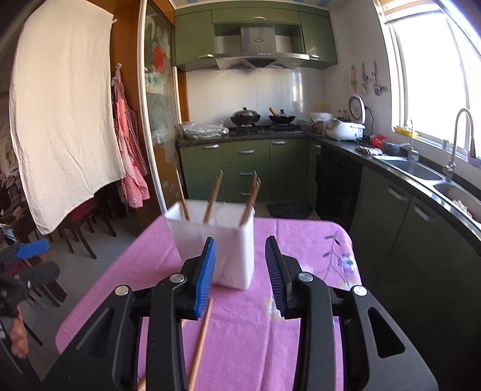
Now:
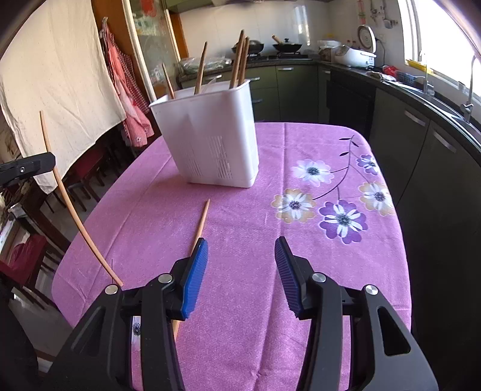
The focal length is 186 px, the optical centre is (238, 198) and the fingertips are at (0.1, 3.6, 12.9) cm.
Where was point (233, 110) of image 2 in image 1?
[240, 241]
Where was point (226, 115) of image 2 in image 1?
[234, 244]
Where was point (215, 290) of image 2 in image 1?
[220, 368]
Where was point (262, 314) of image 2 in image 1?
[256, 384]
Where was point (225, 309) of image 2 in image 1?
[228, 381]
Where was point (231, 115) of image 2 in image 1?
[238, 245]
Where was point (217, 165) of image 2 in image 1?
[221, 272]
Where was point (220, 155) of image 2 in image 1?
[224, 266]
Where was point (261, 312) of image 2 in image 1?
[255, 383]
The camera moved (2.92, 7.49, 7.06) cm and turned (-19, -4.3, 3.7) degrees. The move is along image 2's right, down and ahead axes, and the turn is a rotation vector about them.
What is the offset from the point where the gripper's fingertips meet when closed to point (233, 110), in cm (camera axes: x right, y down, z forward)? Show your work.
Match in image 1: (240, 241)
Lens distortion: too large to triangulate
Depth ≈ 19.8 cm
Right of the camera ≈ -0.7 cm
Down from the camera ≈ -10.2 cm
From the fingertips = (right, down, depth) - fingertips = (-0.7, -10.2, 19.8) - (0.1, 3.6, 12.9) = (-0.8, -13.8, 6.9) cm
Is that point where the fingertips would close? no
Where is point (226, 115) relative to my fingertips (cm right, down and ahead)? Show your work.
Match in image 1: (234, 244)
Lens distortion: too large to triangulate
Depth ≈ 20.5 cm
Right of the camera ≈ -1.5 cm
Down from the camera ≈ -9.9 cm
From the fingertips = (right, down, depth) - fingertips = (-1.5, -9.9, 20.5) - (0.1, 3.6, 12.9) = (-1.6, -13.5, 7.6) cm
Is that point where the fingertips would close? no
